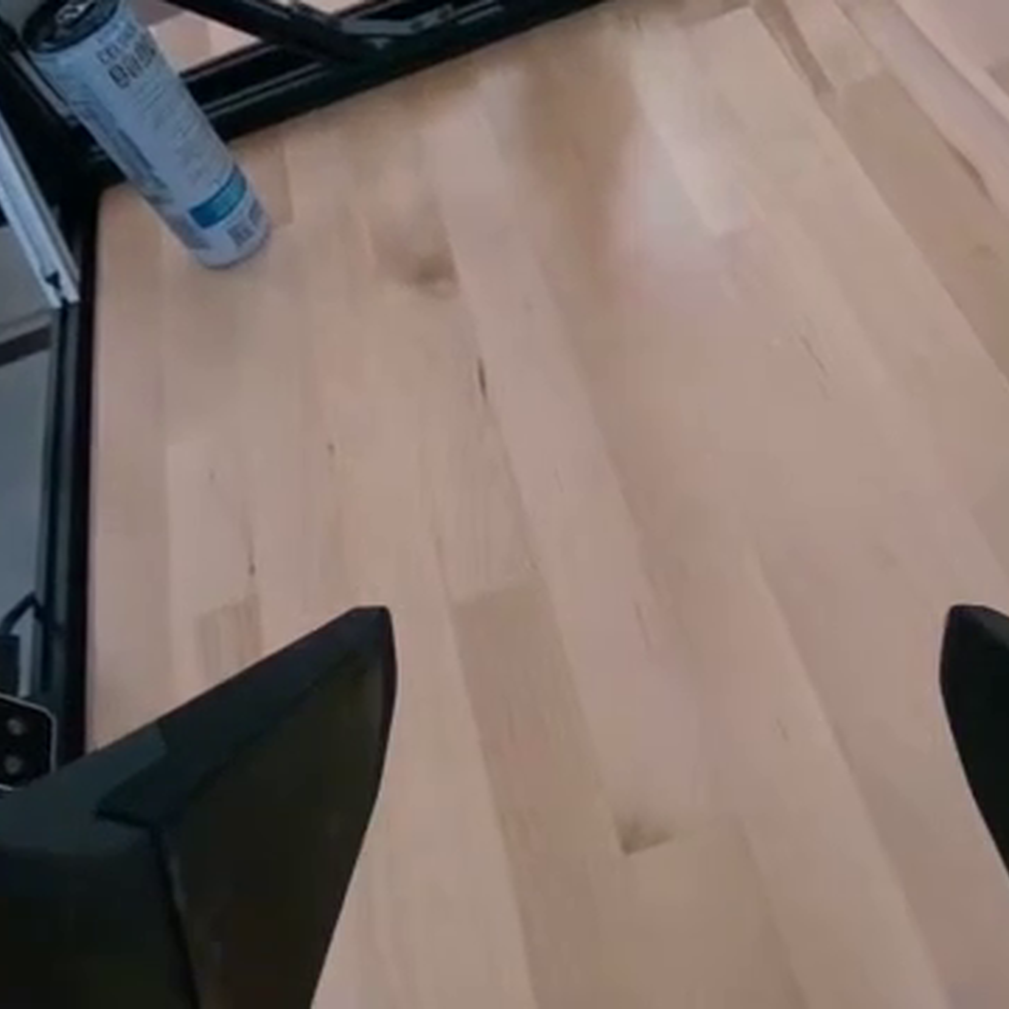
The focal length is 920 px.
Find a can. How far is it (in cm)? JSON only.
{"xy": [91, 43], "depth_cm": 45.2}
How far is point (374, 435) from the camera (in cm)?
48.9
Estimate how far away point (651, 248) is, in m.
0.51
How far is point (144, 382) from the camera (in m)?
0.55
